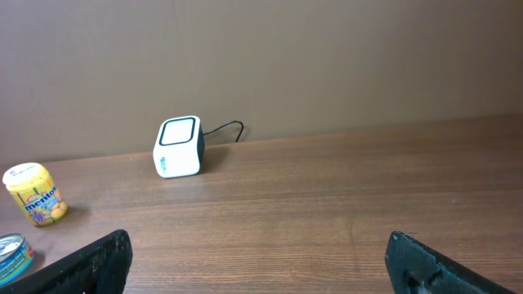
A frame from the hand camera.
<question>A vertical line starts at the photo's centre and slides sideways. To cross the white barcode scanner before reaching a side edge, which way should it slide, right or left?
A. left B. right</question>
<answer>A</answer>
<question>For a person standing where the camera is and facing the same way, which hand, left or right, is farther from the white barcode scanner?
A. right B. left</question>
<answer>A</answer>
